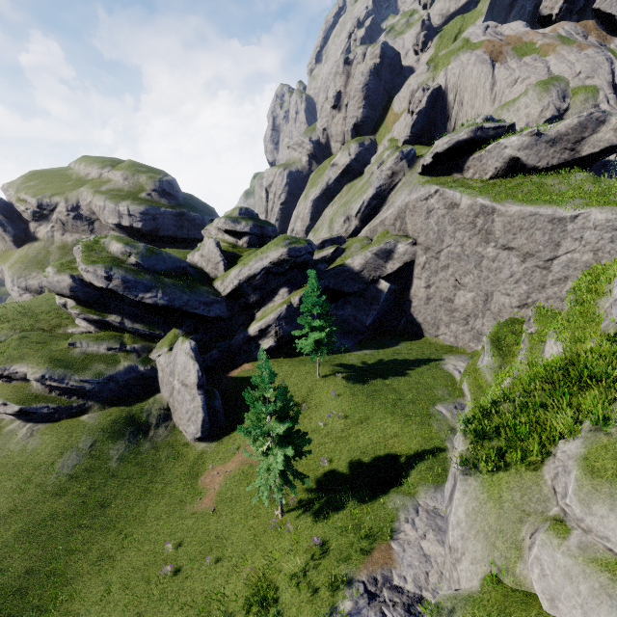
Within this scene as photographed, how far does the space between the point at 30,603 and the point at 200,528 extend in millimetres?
8906

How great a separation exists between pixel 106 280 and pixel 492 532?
1352 inches

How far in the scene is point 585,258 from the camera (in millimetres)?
23406

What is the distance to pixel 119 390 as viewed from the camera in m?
30.3

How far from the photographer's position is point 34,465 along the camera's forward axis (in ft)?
78.1

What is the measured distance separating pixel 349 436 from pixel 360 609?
1236 centimetres

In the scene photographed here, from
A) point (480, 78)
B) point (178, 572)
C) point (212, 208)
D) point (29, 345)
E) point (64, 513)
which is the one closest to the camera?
point (178, 572)

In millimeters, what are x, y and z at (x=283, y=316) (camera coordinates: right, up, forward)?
(-2687, -896, 33719)

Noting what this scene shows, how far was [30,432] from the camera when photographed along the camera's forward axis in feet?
87.0

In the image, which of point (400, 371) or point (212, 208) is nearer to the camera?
point (400, 371)

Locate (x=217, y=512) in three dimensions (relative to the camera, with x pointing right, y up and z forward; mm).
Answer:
(-6225, -13931, 21078)

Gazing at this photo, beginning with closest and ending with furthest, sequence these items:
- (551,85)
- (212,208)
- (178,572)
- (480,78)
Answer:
(178,572) < (551,85) < (480,78) < (212,208)

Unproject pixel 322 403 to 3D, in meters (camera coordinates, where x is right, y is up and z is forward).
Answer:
(1.26, -8.55, 27.78)

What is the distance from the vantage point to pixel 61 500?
864 inches

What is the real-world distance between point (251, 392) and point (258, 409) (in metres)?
1.00

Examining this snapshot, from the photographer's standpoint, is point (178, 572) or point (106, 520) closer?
point (178, 572)

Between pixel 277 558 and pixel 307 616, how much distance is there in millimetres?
4461

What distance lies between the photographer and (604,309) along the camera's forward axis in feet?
61.2

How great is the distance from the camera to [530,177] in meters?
31.1

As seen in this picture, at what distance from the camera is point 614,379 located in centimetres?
1043

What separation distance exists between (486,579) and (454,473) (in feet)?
11.0

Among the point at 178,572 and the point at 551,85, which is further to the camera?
the point at 551,85

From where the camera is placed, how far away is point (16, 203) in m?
53.2
